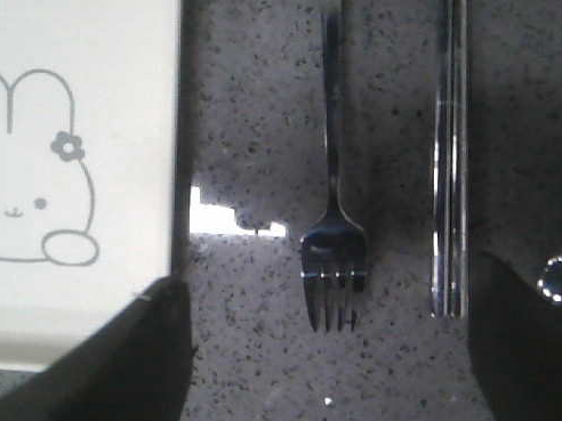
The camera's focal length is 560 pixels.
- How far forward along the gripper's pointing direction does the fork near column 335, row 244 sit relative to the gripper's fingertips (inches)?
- About 3.4 inches, forward only.
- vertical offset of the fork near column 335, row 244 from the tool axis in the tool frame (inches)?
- It's 1.2 inches down in the gripper's frame.
